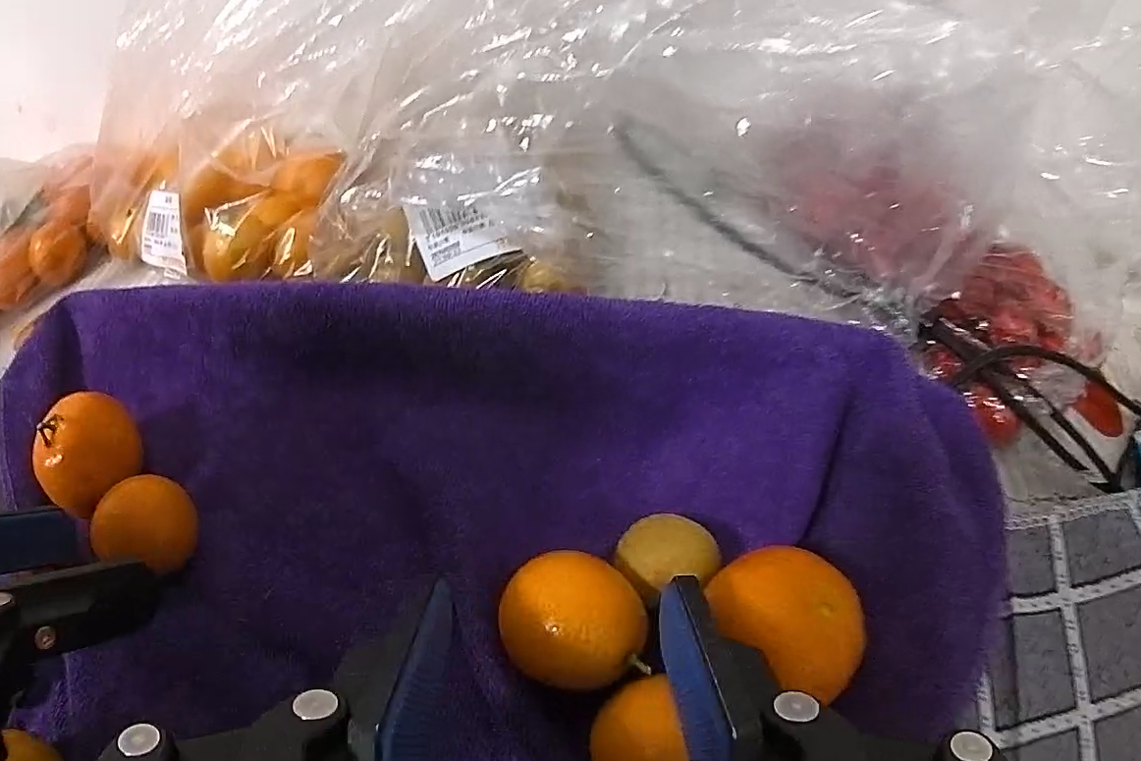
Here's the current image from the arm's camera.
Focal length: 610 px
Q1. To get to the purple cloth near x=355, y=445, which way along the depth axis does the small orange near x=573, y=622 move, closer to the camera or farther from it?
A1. farther

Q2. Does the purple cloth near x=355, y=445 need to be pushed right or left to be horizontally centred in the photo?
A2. right

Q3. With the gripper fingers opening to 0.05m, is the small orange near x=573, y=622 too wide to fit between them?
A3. no

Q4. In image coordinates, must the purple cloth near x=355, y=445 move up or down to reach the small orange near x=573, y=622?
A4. down

